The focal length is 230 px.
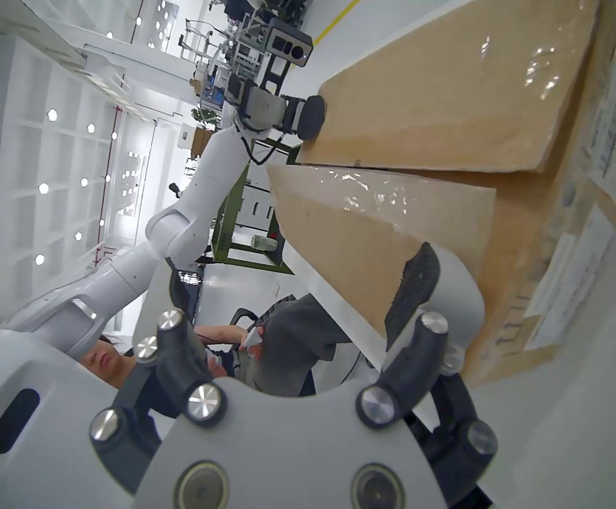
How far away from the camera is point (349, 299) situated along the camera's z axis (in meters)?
0.200

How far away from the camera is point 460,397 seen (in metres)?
0.069

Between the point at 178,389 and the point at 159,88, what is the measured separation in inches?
245.91

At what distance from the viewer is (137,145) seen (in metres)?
5.617

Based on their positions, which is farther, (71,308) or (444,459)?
(71,308)

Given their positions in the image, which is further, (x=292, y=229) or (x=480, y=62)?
(x=292, y=229)

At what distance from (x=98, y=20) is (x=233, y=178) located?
21.418 ft

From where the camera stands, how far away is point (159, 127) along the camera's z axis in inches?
218.06

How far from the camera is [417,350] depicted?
66 mm

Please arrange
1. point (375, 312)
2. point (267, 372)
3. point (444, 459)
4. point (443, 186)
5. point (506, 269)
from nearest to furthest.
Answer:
point (444, 459)
point (506, 269)
point (443, 186)
point (375, 312)
point (267, 372)

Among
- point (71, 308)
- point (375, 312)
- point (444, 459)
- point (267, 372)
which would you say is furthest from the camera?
point (267, 372)

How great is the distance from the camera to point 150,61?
4.223m

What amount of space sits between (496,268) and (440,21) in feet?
0.557

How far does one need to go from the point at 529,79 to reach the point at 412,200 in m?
0.084

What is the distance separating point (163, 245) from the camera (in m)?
0.470

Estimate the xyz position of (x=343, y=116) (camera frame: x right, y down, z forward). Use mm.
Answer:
(51, -142, 251)

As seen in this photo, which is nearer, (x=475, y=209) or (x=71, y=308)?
(x=475, y=209)

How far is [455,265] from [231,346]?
39.18 inches

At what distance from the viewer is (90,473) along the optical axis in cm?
18.9

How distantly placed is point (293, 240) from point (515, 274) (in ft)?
0.839

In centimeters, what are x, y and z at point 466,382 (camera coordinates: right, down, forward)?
(9.1, 7.4, 11.5)

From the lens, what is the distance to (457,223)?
123mm

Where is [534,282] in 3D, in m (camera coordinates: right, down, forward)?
(0.122, 0.019, 0.108)
